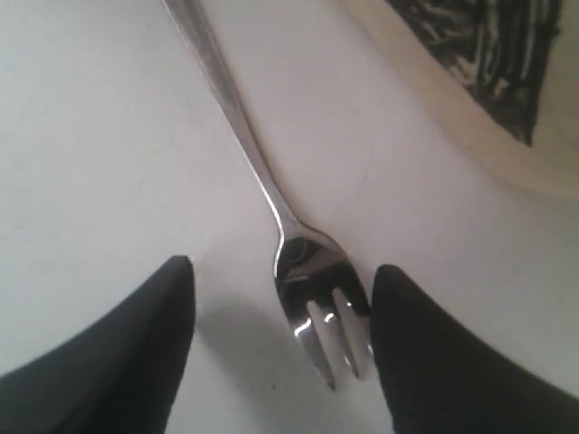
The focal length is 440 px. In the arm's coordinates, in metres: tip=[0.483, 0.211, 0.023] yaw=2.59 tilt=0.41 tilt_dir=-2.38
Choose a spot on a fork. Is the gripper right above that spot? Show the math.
Fork: at (312, 267)
Going straight down, the gripper lands at: (281, 307)
Offset right in the image ~ 0.009 m
Offset up in the image ~ 0.012 m
Image right, in the arm's axes = (cos(yaw), sin(yaw)) = (cos(2.59), sin(2.59)) = (-0.852, 0.524)
Image up, in the arm's axes = (-sin(yaw), cos(yaw)) = (-0.524, -0.852)
Move = offset right * image right + offset up * image up = 0.009 * (-0.852, 0.524) + 0.012 * (-0.524, -0.852) = (-0.014, -0.006) m
Goal = tip + move = (0.483, 0.211) + (-0.014, -0.006) = (0.469, 0.205) m
Length of the move = sqrt((-0.014)**2 + (-0.006)**2) = 0.015 m
Lined up (within 0.02 m)? 0.015 < 0.02, so yes
